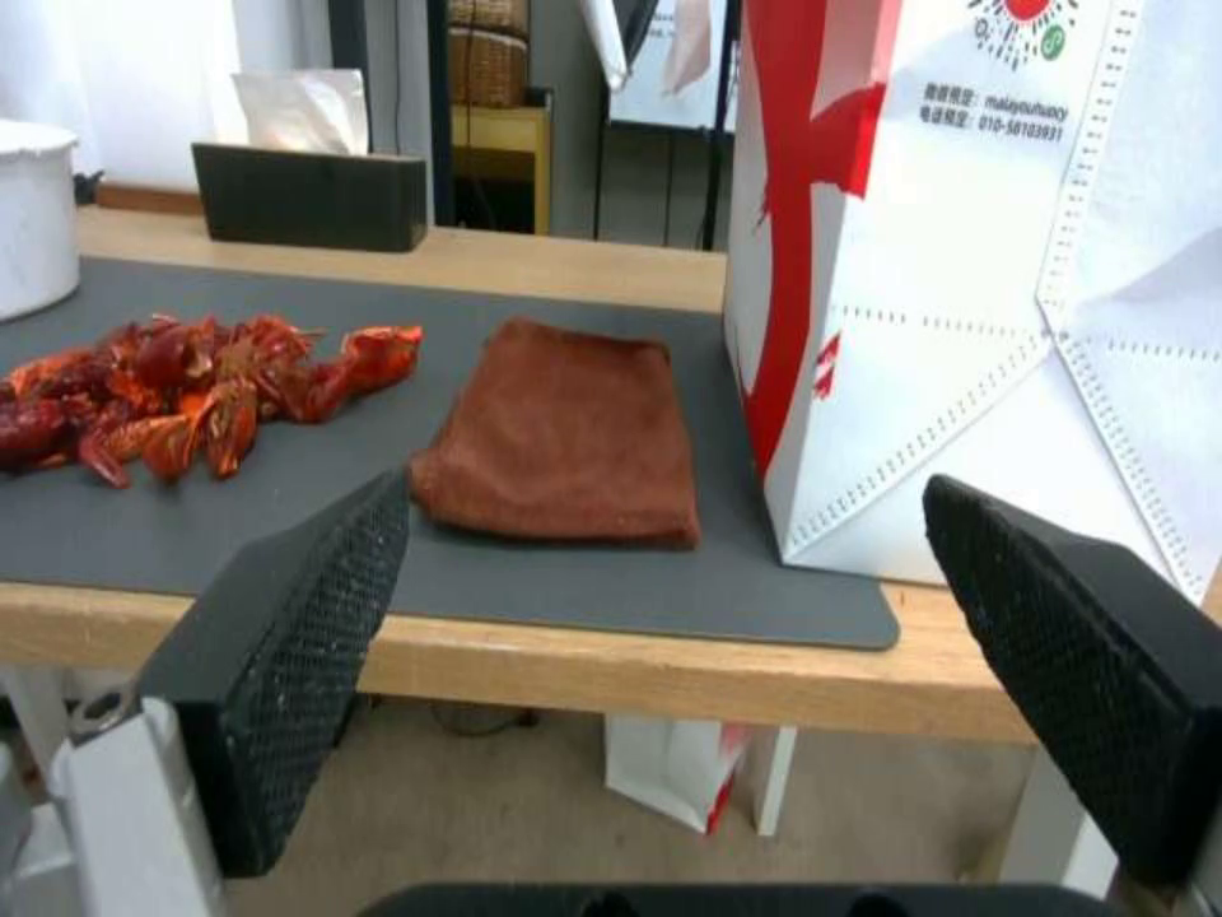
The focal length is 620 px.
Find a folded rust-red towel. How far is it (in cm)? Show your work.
Location: (565, 432)
Opposite edges: (442, 424), (688, 435)
Span in pixels = √((688 - 442)² + (435 - 424)²) = 246 px
Real span ≈ 13.7 cm
Depth = focal length × real span / span in pixels = 620 × 13.7 / 246 = 34.5 cm
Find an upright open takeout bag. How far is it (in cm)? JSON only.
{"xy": [1004, 280], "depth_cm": 23.9}
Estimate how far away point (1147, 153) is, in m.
0.228
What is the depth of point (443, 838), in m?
1.019
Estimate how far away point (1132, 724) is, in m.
0.074
